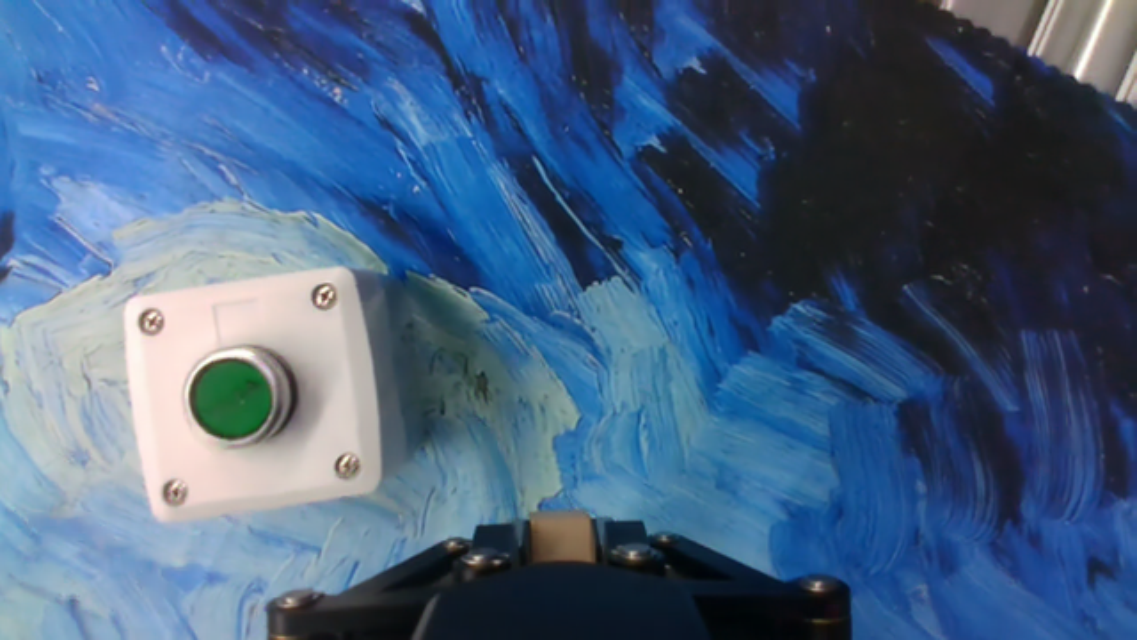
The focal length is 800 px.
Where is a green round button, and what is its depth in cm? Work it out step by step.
Position in the image: (231, 392)
Opposite edges: (202, 370), (259, 428)
Size in the image = sqrt((259 - 202)^2 + (428 - 370)^2) = 81 px
Physical size: about 2.3 cm
Depth = focal length * physical size / size in the image = 800 * 2.3 / 81 = 22.7 cm
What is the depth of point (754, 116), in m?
0.305
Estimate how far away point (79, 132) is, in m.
0.305
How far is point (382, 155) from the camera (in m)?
0.305
